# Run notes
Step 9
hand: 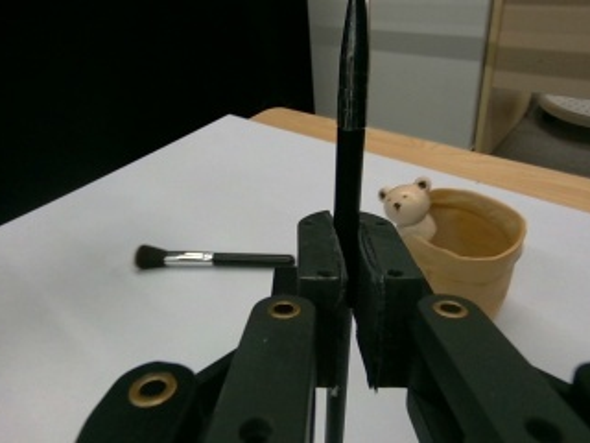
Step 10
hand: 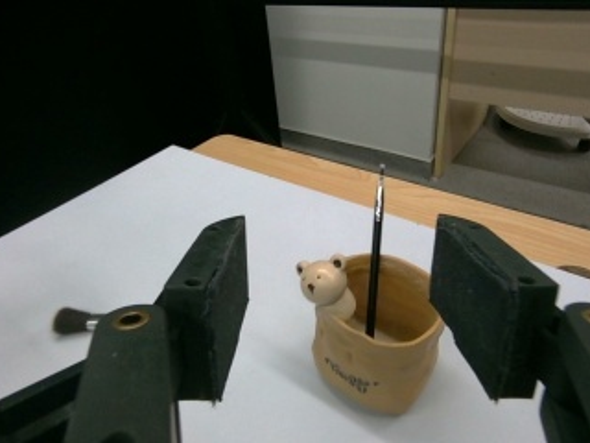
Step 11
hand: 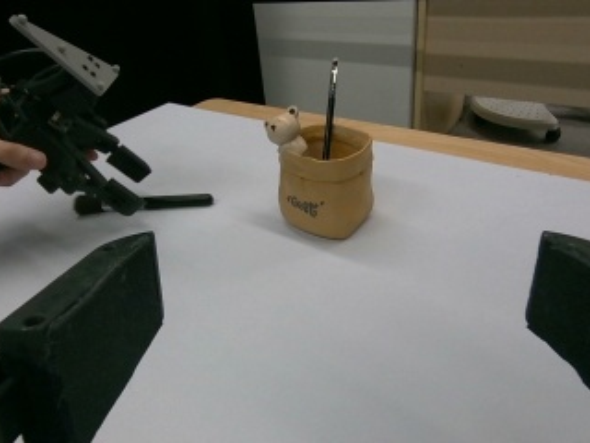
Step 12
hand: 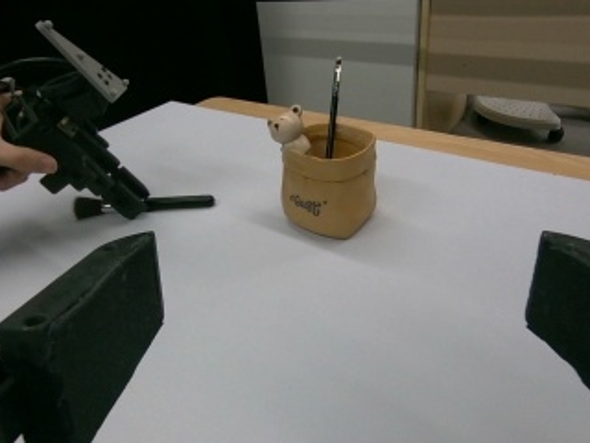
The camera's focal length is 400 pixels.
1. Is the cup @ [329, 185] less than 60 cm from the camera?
Yes
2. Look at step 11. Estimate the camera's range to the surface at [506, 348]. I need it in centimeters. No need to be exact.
24 cm.
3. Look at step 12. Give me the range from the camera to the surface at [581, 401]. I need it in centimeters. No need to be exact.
It's roughly 21 cm from the lens.
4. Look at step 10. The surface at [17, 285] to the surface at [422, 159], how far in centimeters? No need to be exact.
Best guess: 141 cm.
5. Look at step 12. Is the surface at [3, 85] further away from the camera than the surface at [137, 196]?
No
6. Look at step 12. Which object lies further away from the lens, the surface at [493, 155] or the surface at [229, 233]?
It would be the surface at [493, 155].
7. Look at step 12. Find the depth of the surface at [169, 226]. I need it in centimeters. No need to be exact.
Estimated at 39 cm.
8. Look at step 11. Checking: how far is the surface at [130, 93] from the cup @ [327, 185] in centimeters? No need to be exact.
I'd say 122 cm.
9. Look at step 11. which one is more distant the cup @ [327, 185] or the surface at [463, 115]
the surface at [463, 115]
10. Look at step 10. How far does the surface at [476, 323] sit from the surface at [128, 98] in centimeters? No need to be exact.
Approximately 130 cm.
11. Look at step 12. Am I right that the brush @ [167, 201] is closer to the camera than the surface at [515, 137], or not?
Yes
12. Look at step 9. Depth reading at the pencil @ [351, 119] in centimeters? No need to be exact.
I'd say 9 cm.
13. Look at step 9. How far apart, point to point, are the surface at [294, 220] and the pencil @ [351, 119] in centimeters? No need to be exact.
Somewhere around 31 cm.
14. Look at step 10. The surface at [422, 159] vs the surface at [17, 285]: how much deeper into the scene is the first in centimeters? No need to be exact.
I'd say 114 cm.
